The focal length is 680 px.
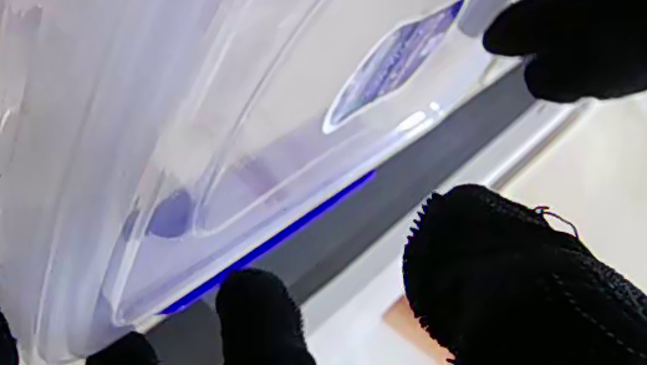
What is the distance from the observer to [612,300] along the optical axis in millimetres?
78

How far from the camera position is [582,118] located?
0.867 m

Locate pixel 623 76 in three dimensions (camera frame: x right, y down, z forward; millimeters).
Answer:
(87, -32, 219)

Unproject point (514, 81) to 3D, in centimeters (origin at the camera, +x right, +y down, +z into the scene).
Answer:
(21.5, -11.8, 83.9)

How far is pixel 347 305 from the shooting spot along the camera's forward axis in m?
0.617

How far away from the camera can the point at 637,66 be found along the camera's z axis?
21.7cm

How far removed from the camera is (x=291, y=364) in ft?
0.427

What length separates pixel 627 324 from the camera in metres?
0.074

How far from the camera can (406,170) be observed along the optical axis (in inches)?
28.53

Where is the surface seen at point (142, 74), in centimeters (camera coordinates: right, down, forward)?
(-2.3, -1.4, 8.4)

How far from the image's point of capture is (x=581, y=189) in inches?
32.07

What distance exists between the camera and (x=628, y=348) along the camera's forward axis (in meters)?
0.071
